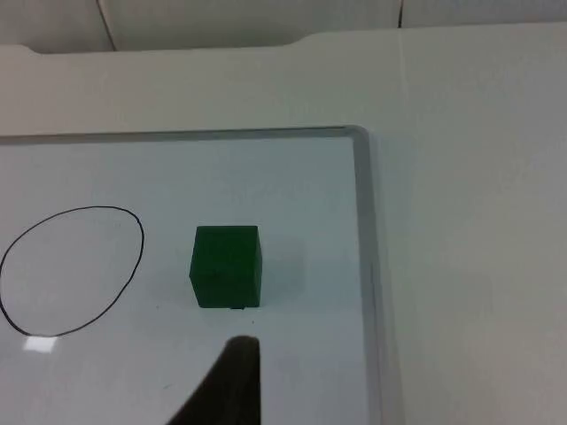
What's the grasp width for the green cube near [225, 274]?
5.6 cm.

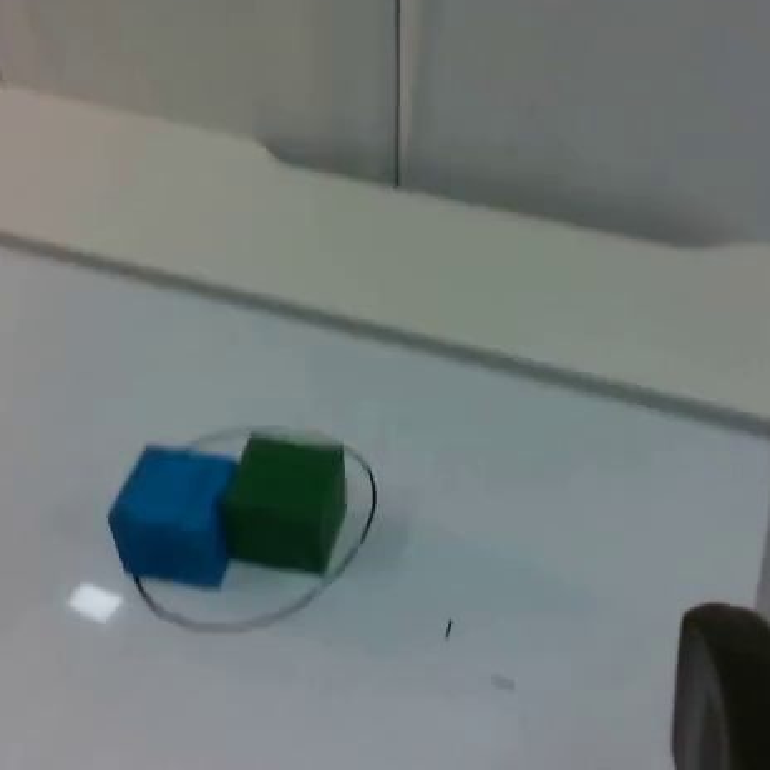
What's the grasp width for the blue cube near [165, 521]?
5.0 cm.

